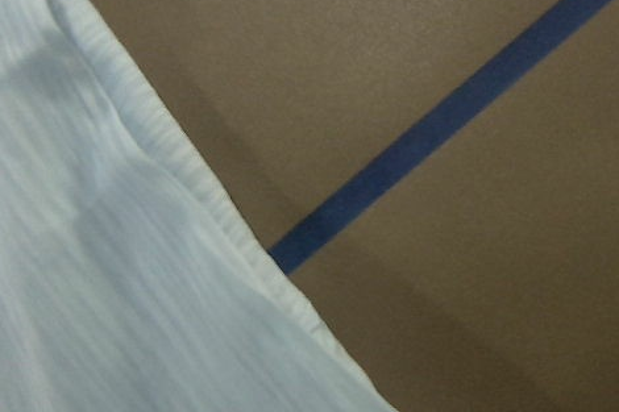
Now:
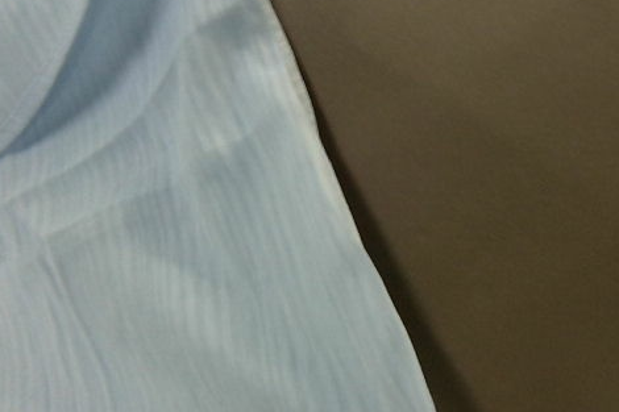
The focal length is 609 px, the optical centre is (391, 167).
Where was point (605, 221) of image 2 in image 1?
out of view
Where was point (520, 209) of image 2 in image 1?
out of view
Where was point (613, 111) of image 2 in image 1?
out of view
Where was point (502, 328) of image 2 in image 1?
out of view
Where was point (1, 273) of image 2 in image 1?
out of view
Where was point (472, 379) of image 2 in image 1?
out of view
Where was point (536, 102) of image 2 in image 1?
out of view
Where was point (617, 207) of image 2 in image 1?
out of view
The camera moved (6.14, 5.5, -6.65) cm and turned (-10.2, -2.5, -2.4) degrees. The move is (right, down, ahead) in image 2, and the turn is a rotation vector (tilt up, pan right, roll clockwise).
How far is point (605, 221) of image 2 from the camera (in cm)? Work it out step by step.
Same point in image 1: out of view, so can't triangulate
Depth by eye ~ 21.1 cm
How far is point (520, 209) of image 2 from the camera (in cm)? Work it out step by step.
Same point in image 1: out of view, so can't triangulate
Depth by eye ~ 21.8 cm
